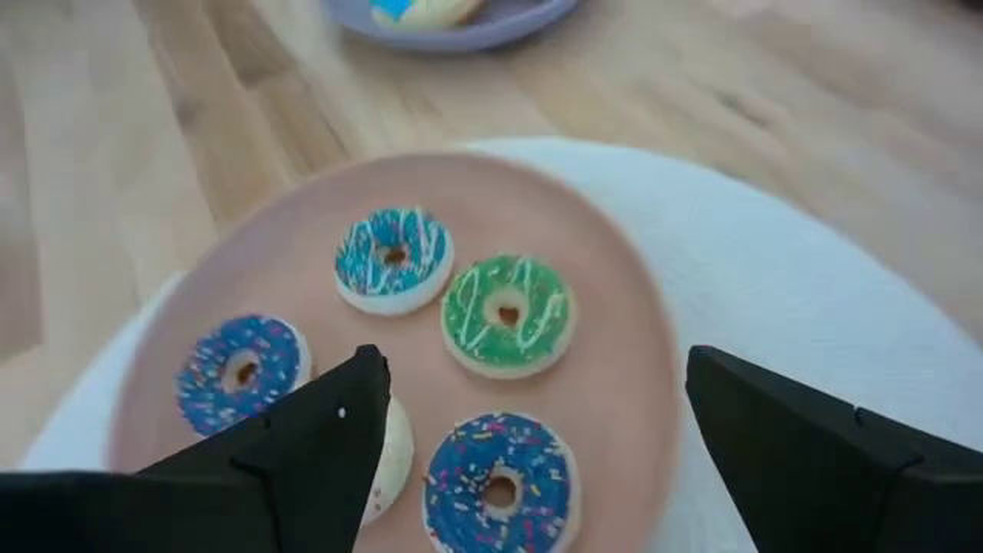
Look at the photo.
1. will need to grip the mini green donut at column 507, row 306, how wide is it
[A] 0.103 m
[B] 0.214 m
[C] 0.050 m
[C]
2. The blue sprinkled mini donut at column 393, row 255: how wide?
[A] 0.018 m
[B] 0.029 m
[C] 0.047 m
[C]
3. Camera distance of the mini green donut at column 507, row 306?
[A] 0.190 m
[B] 0.110 m
[A]
4. How far into the scene is the blue iced donut at column 503, row 453, counting from the camera?
[A] 0.331 m
[B] 0.159 m
[B]
